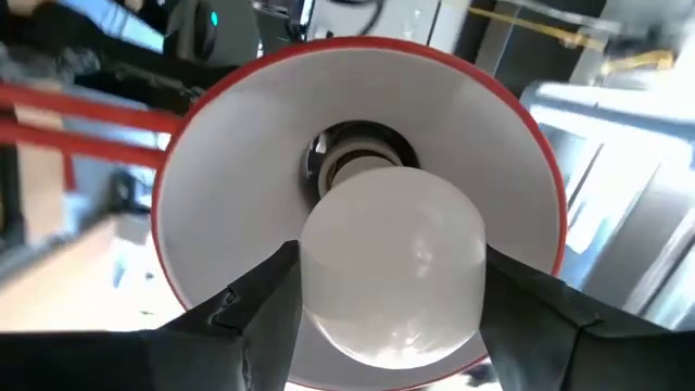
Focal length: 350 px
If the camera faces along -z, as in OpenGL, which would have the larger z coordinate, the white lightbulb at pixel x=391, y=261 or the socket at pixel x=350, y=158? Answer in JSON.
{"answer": "the white lightbulb"}
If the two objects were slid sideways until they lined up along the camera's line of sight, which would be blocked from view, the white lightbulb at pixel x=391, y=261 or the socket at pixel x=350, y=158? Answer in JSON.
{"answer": "the socket"}
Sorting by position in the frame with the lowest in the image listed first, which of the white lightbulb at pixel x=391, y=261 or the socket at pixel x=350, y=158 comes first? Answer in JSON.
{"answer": "the white lightbulb"}
